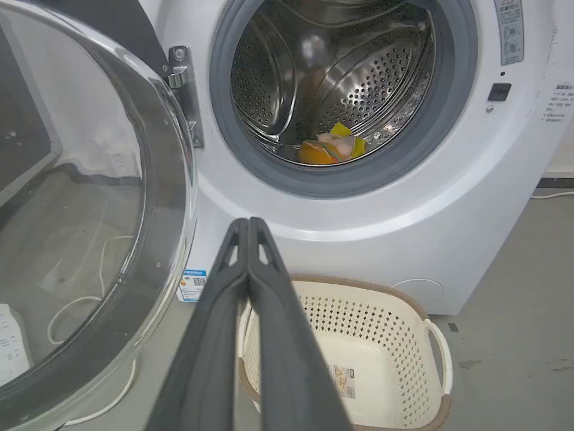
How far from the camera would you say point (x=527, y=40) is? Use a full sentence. Point (x=527, y=40) appears at a camera distance of 35.6 cm.
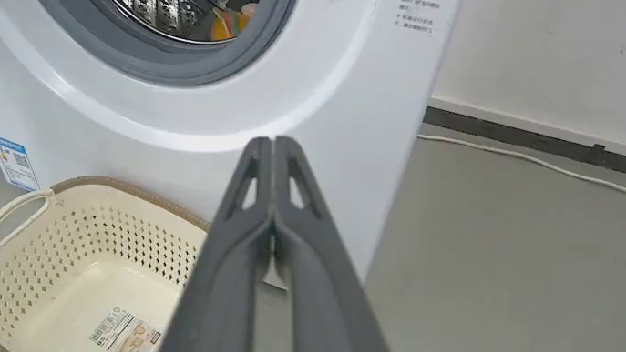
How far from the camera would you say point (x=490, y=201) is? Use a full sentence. Point (x=490, y=201) appears at a camera distance of 89.0 cm.
